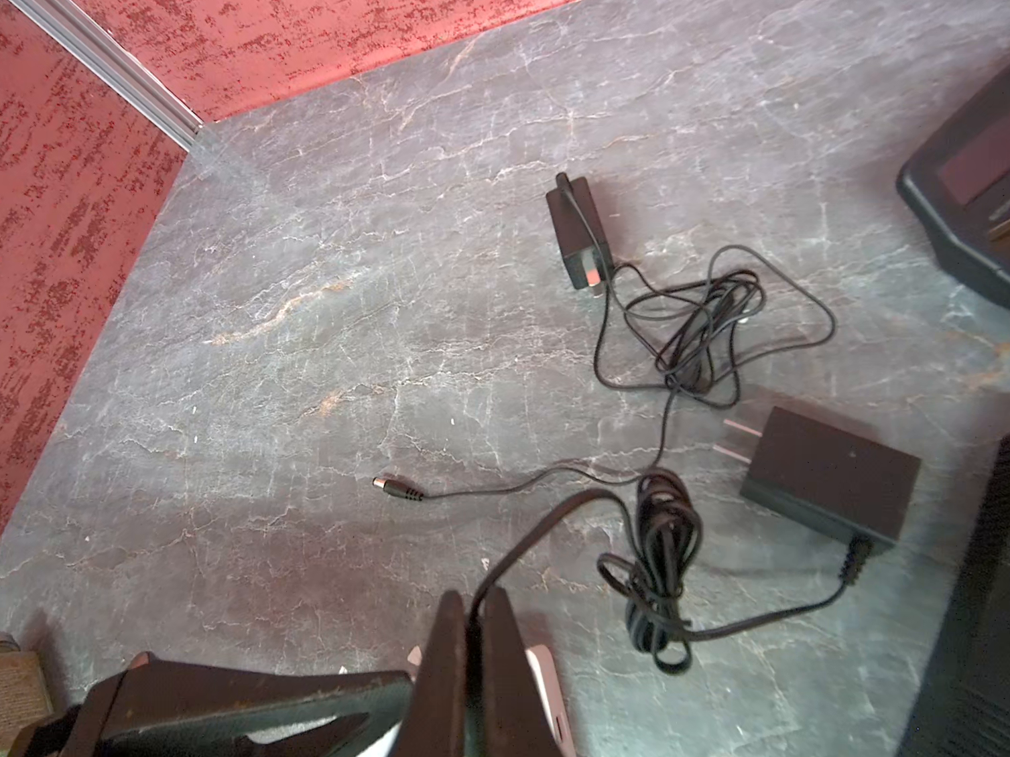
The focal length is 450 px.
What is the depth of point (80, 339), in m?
0.579
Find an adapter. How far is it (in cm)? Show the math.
Position in the image: (824, 476)
Endpoints: (796, 520), (830, 426)
Apparent size = √((830 − 796)² + (520 − 426)²) = 100 px
Physical size ≈ 3.8 cm
Depth = focal length × physical size / apparent size = 450 × 3.8 / 100 = 17.1 cm
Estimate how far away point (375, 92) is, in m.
0.470
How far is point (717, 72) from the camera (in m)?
0.294
